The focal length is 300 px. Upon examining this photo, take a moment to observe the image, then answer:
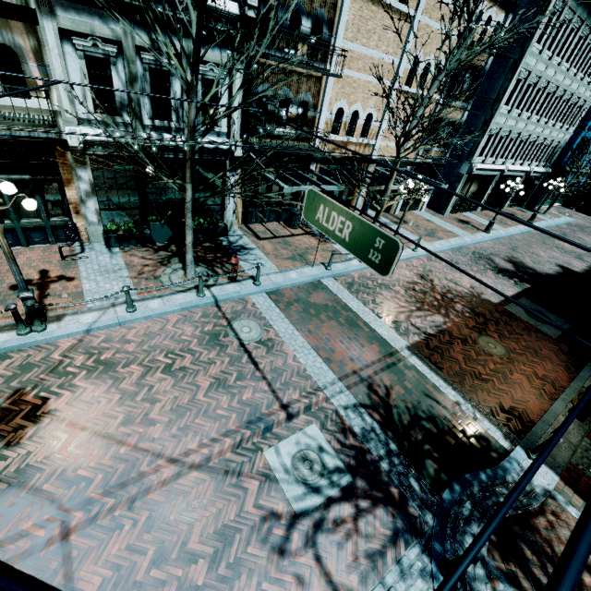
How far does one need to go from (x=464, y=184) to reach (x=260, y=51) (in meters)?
19.6

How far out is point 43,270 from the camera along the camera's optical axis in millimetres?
9055

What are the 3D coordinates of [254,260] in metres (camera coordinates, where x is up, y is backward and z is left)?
(1.38, -11.74, 1.63)

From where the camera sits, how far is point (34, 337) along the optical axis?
7035 mm

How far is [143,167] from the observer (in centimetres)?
1025

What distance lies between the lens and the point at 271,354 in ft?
26.9

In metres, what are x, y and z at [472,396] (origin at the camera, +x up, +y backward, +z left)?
(-2.85, -8.32, -4.98)

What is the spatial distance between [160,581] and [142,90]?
1185 centimetres

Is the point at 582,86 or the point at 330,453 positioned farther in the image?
the point at 582,86

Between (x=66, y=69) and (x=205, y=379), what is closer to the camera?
(x=205, y=379)

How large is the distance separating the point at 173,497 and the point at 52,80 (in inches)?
248

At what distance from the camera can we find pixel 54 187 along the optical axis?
940cm

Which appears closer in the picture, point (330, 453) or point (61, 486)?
point (61, 486)

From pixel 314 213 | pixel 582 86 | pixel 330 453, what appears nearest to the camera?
pixel 314 213

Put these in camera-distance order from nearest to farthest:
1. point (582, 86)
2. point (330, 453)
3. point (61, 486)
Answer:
point (61, 486), point (330, 453), point (582, 86)

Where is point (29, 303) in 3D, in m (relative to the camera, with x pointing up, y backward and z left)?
(-0.18, -6.75, 6.08)

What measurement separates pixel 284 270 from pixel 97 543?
895cm

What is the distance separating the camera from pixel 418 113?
10.8 metres

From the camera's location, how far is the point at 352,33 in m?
11.7

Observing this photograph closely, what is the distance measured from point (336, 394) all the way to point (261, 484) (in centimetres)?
276

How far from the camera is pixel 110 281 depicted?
30.1 ft

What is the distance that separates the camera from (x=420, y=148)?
10797 millimetres

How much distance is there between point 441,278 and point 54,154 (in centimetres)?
1537
